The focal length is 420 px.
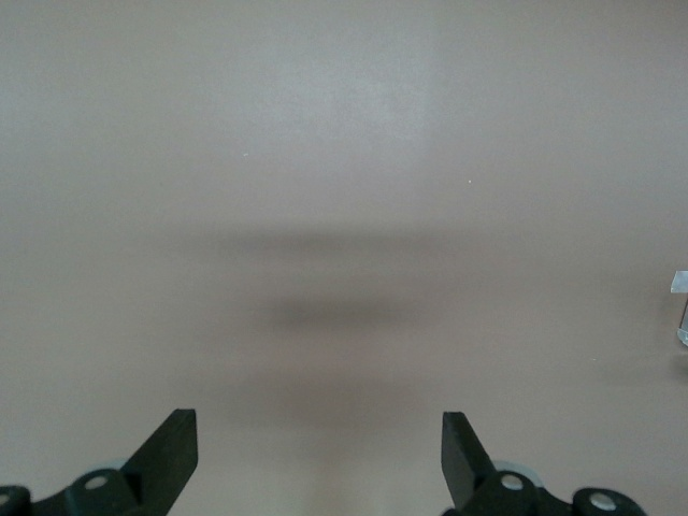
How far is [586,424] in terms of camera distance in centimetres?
60.9

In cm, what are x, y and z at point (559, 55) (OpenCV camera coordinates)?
(24.7, -24.1, 48.0)

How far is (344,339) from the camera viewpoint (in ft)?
1.869

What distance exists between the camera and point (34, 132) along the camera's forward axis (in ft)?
1.625

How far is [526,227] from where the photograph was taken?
53.2cm

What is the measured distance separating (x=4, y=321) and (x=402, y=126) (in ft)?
1.917

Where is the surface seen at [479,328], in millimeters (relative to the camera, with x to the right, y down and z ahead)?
(181, 90, 568)

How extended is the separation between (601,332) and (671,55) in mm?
350

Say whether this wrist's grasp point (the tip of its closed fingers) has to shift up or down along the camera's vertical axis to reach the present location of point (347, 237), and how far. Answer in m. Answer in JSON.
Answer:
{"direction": "up", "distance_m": 0.095}

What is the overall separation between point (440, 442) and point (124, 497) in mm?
588

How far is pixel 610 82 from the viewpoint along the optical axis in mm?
488

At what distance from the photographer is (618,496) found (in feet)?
0.321

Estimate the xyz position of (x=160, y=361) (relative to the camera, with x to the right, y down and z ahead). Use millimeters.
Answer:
(-259, 137, 575)

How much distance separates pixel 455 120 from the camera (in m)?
0.498

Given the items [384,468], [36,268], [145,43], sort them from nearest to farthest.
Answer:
[145,43] < [36,268] < [384,468]

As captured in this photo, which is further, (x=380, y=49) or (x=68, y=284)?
(x=68, y=284)

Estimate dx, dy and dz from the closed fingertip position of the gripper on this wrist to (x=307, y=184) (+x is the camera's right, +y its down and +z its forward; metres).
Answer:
(-0.038, -0.159, 0.351)

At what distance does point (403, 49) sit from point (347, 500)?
63.7 centimetres

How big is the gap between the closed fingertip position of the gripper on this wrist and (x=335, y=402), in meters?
0.452

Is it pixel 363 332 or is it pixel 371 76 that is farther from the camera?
pixel 363 332

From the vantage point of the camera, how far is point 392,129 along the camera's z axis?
499 mm

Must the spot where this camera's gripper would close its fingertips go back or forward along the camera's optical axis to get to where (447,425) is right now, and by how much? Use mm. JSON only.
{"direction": "back", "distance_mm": 23}

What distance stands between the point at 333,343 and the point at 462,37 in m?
0.410

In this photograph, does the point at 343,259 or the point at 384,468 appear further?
the point at 384,468

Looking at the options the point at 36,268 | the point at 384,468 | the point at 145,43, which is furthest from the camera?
the point at 384,468

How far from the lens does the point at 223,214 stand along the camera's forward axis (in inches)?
20.60

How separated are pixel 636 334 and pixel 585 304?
0.092 meters
